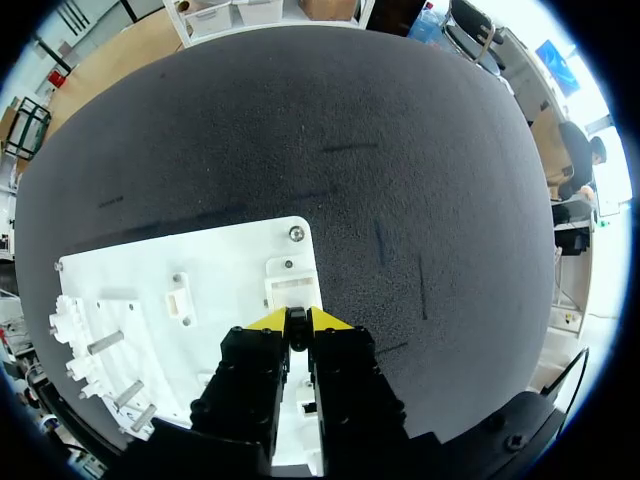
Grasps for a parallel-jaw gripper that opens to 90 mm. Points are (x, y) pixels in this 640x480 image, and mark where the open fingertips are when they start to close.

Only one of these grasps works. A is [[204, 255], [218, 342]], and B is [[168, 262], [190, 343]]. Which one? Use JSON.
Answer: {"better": "B", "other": "misses"}

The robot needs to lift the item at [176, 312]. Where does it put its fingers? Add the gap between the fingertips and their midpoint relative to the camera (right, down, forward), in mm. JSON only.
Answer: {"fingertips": [[163, 303], [199, 305]], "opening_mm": 31, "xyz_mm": [-87, 49, 120]}

